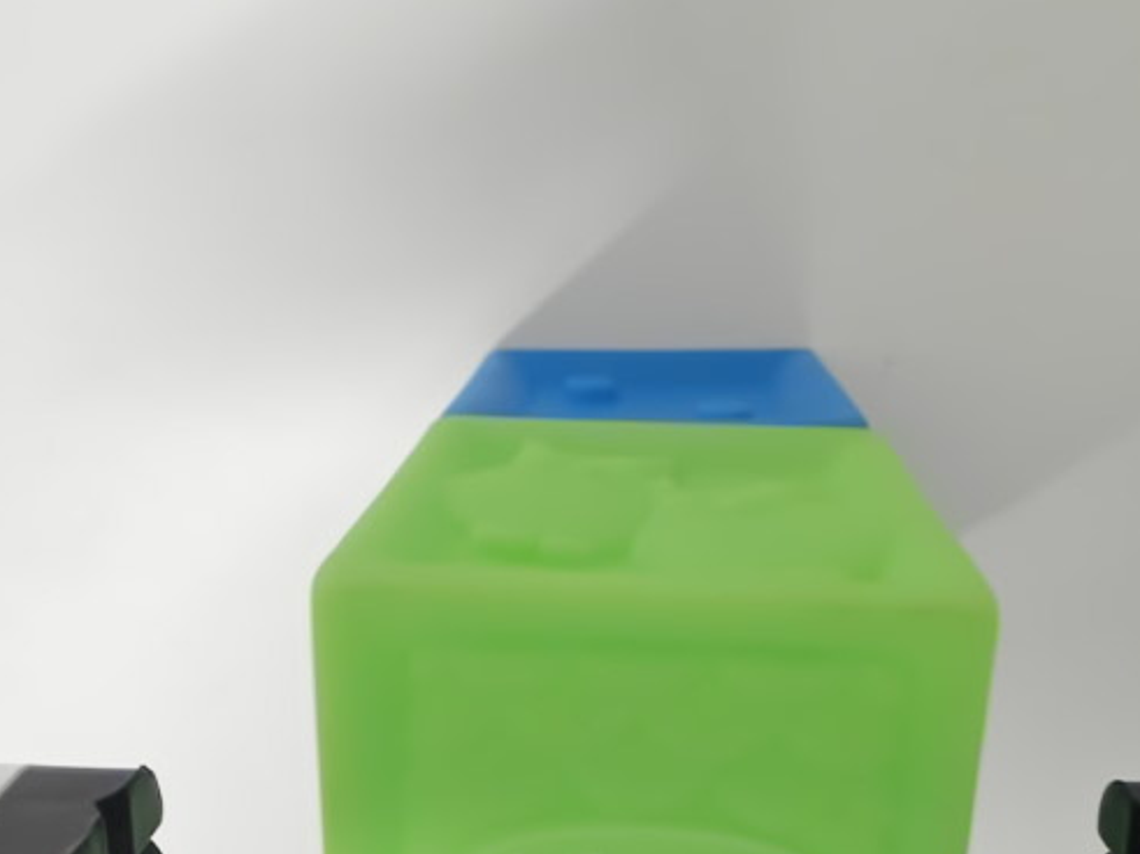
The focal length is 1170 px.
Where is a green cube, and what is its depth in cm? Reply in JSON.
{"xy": [653, 671], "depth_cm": 9.4}
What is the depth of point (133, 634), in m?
0.205
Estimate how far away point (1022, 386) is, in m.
0.191
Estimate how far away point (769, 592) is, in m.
0.094
